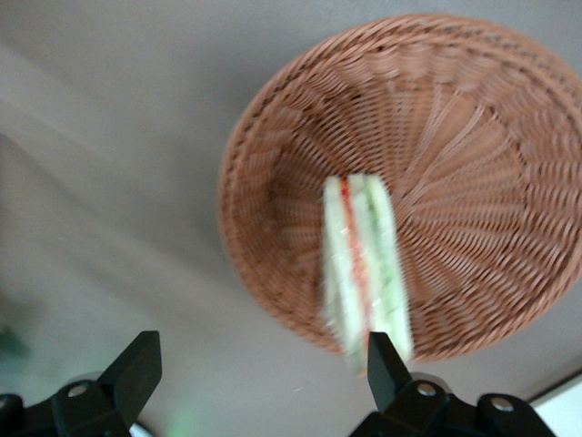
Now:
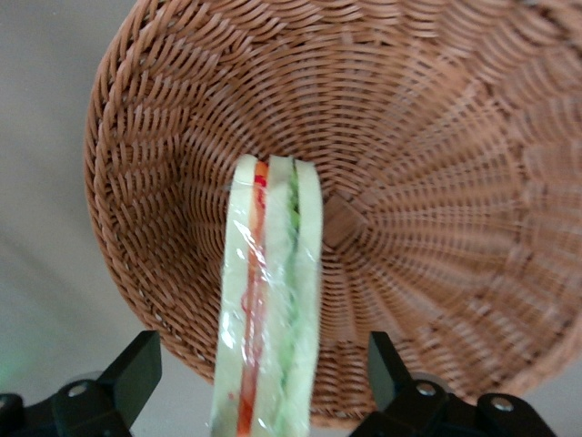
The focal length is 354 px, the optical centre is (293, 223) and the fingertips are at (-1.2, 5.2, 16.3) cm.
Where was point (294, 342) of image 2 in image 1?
[390, 295]
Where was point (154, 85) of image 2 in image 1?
[263, 138]
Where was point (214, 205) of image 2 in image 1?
[301, 215]
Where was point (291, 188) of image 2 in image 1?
[366, 195]
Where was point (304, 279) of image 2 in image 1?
[388, 255]
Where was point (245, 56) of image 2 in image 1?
[320, 109]
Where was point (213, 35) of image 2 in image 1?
[301, 101]
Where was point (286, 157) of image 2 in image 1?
[359, 175]
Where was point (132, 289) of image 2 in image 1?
[254, 283]
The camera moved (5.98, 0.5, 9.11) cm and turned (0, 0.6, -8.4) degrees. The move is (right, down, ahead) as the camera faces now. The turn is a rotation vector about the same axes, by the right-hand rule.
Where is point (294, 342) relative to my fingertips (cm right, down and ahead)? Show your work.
Match in image 1: (390, 295)
Lens distortion: small
Without the rotation = (390, 295) rotated by (0, -0.6, 8.4) degrees = (375, 308)
Disparity in x = 375 - 294 = 81 px
Pixels from centre = 375 - 293 = 82 px
Depth = (focal length * move right - pixels from centre * move ahead) / disparity = (354 * 5.98 - 82 * 9.11) / 81 = (2116.92 - 747.02) / 81 = 1369.9 / 81 = 16.9 cm
Right of the camera = (x - centre x) * depth / focal length = (294 - 293) * 16.9 / 354 = 0.0 cm
Down from the camera = (y - centre y) * depth / focal length = (342 - 223) * 16.9 / 354 = 5.7 cm
From the fingertips = (right, down, depth) - fingertips = (0.0, 5.7, 16.9) - (-1.2, 5.2, 16.3) = (1.2, 0.5, 0.6) cm
Would the fingertips close on that exact spot? yes
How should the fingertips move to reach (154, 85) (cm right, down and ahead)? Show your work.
Match in image 1: (263, 138)
Lens distortion: small
Without the rotation = (263, 138) rotated by (0, -0.6, 8.4) degrees = (272, 134)
Disparity in x = 272 - 154 = 118 px
Pixels from centre = 272 - 293 = -21 px
Depth = (focal length * move right - pixels from centre * move ahead) / disparity = (354 * 5.98 - (-21) * 9.11) / 118 = (2116.92 - (-191.31)) / 118 = 2308.23 / 118 = 19.6 cm
Right of the camera = (x - centre x) * depth / focal length = (154 - 293) * 19.6 / 354 = -7.7 cm
Down from the camera = (y - centre y) * depth / focal length = (85 - 223) * 19.6 / 354 = -7.6 cm
From the fingertips = (right, down, depth) - fingertips = (-7.7, -7.6, 19.6) - (-1.2, 5.2, 16.3) = (-6.5, -12.8, 3.3) cm
Would the fingertips close on that exact spot? no
